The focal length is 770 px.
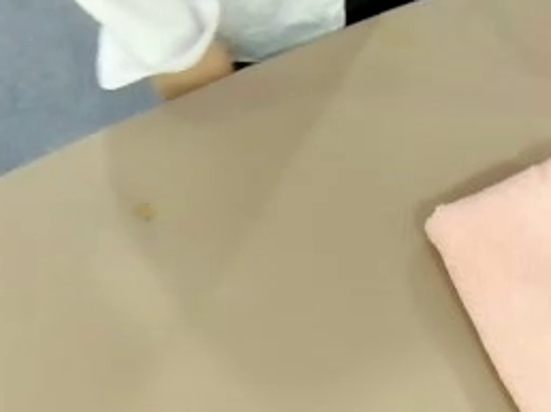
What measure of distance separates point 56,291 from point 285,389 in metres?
0.240

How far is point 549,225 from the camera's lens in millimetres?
725

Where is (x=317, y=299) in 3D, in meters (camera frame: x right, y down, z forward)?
(0.041, 0.090, 0.744)

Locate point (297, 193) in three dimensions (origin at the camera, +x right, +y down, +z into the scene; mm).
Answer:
(23, -13, 780)

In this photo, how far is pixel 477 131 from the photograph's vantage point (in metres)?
0.821

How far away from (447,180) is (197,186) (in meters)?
0.258

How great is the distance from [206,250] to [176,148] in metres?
0.114

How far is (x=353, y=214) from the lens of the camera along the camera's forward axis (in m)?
0.777

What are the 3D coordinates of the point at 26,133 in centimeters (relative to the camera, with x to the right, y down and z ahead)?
(-57.2, -17.7, 173.5)

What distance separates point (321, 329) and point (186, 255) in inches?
5.86

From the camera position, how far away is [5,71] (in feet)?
5.869

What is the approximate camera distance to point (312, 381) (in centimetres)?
71.7

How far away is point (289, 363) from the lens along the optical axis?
0.721 metres

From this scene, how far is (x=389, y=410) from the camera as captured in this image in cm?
71.3

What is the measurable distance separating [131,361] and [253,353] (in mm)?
116

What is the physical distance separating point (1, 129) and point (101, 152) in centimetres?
106.6

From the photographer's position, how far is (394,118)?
81.8 cm

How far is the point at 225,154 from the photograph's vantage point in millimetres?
789
